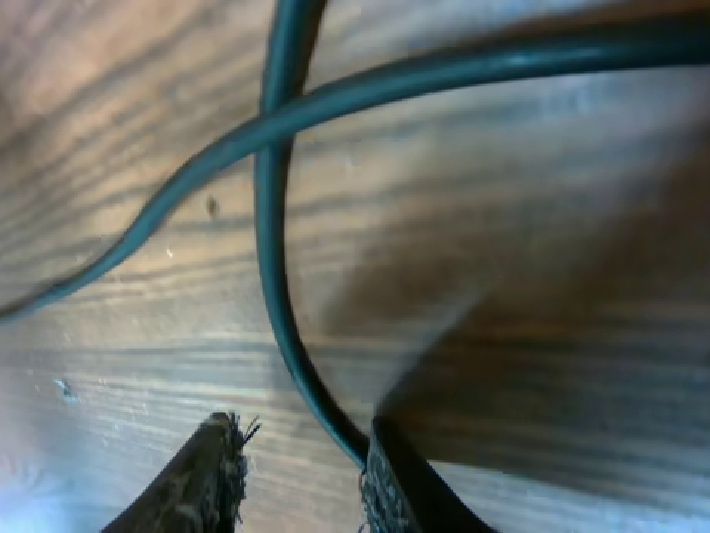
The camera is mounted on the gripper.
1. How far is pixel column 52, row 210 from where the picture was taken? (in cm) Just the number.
12
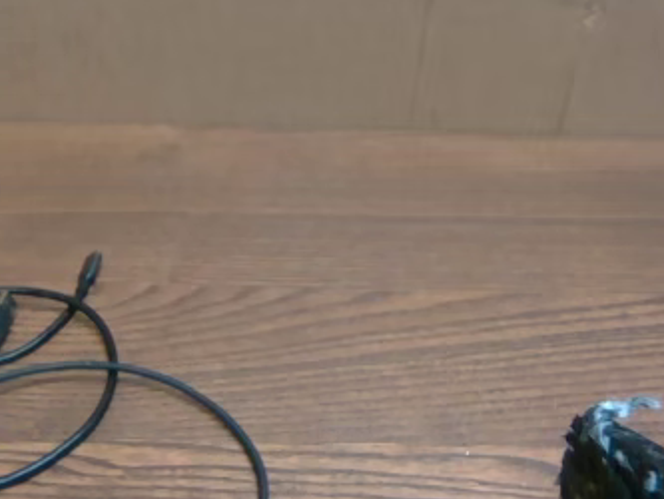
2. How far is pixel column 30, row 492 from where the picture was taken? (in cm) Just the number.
27
